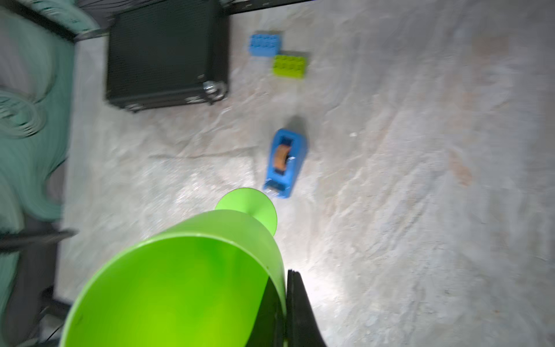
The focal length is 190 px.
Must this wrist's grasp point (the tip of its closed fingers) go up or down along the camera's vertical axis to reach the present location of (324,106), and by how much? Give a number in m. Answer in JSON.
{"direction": "up", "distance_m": 0.168}

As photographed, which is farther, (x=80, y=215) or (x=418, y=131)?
(x=80, y=215)

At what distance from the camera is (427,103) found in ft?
1.092

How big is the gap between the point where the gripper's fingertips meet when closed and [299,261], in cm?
30.3

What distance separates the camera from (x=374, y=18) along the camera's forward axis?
359mm

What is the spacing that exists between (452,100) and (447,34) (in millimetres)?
106

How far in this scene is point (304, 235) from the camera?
1.231ft

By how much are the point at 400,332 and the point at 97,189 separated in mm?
746

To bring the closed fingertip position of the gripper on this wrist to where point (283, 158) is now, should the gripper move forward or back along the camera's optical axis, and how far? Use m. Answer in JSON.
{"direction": "forward", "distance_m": 0.248}

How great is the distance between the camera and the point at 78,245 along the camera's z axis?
52.9 centimetres

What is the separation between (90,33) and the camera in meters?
0.552

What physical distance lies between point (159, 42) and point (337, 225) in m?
0.504

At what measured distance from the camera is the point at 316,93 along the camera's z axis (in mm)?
379

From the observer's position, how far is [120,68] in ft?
1.429

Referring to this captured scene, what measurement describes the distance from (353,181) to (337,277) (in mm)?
167

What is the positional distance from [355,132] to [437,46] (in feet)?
0.612

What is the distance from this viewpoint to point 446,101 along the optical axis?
1.070 feet

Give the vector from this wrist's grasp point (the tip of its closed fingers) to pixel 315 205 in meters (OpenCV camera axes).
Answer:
(0.064, 0.010, 0.277)

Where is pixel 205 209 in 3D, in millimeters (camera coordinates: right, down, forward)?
(-168, 77, 429)

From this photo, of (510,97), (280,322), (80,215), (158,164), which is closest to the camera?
(280,322)

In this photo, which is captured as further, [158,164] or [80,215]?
[80,215]

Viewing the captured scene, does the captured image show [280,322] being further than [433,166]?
No

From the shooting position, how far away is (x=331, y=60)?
375 mm

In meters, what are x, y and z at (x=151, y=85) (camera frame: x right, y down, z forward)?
(-0.275, -0.170, 0.410)

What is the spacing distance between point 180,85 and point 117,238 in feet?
1.304

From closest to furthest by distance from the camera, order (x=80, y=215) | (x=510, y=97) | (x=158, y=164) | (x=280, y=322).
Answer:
(x=280, y=322)
(x=510, y=97)
(x=158, y=164)
(x=80, y=215)

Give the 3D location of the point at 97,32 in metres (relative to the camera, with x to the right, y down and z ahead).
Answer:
(-0.517, -0.364, 0.544)
